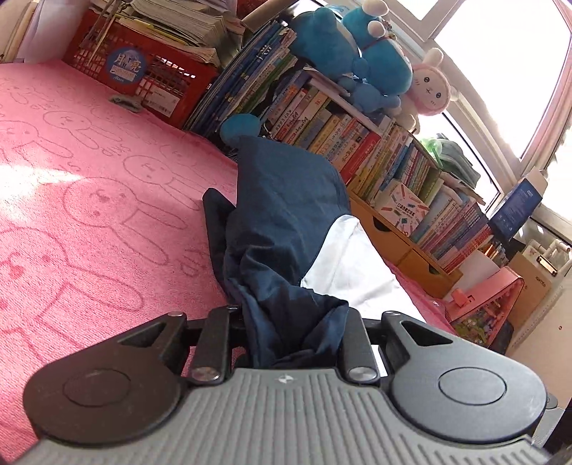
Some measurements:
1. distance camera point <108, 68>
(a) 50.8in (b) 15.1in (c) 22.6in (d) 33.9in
b
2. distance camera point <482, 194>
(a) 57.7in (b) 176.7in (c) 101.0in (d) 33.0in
d
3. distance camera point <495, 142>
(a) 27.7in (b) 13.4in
a
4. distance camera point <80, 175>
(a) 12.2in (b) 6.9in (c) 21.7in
b
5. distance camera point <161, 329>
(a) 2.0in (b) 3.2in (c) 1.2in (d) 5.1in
b
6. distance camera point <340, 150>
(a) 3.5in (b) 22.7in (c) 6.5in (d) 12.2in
b
